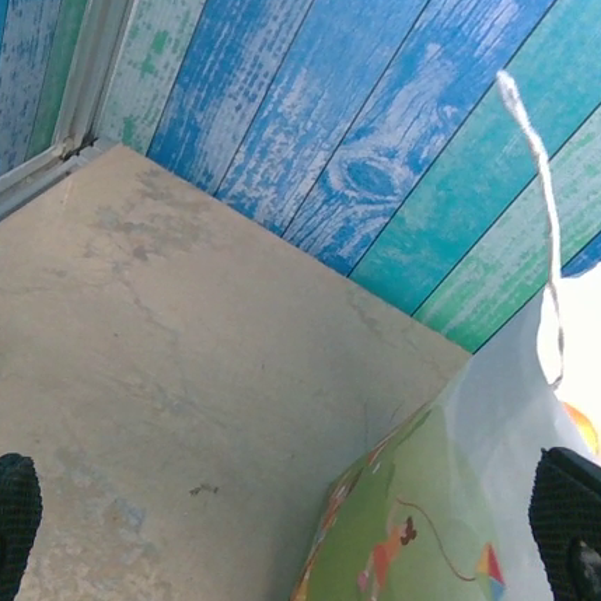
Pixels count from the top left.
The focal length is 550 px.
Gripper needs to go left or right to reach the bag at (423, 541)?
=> right
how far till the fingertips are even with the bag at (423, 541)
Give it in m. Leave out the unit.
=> 0.08
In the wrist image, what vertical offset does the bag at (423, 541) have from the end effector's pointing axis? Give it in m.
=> down: 0.11
